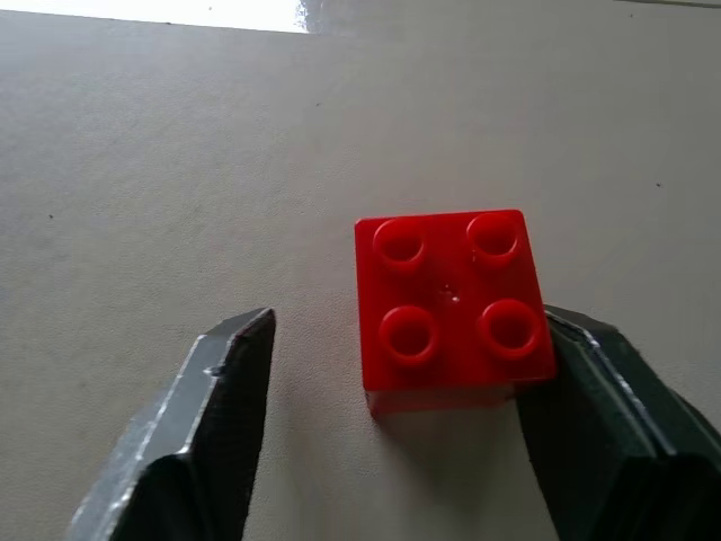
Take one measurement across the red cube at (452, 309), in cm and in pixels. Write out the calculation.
True span ~ 3.3 cm
Endpoints: (360, 318), (540, 302)
Apparent span = sqrt((540 - 360)**2 + (318 - 302)**2) = 181 px
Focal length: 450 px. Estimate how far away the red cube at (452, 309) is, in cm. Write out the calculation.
Distance from the camera = focal length * true span / apparent span = 450 * 3.3 / 181 = 8.2 cm
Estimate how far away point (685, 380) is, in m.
0.105
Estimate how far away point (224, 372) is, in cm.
7.0
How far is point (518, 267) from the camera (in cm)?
8.3
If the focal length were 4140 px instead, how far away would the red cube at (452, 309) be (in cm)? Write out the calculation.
Distance from the camera = focal length * true span / apparent span = 4140 * 3.3 / 181 = 75.5 cm
